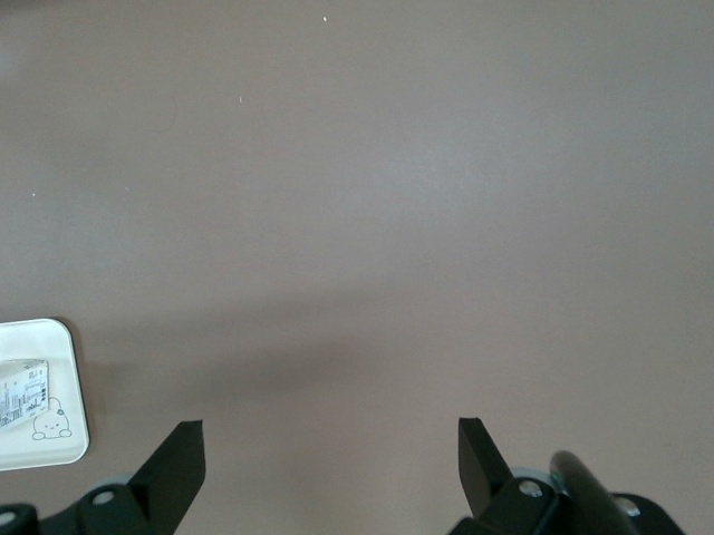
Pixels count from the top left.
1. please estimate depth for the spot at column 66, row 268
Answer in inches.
24.2 inches
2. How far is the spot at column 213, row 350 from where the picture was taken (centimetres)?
62.1 centimetres
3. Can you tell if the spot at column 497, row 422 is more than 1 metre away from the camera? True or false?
False
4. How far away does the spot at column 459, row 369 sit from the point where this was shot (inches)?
24.2 inches
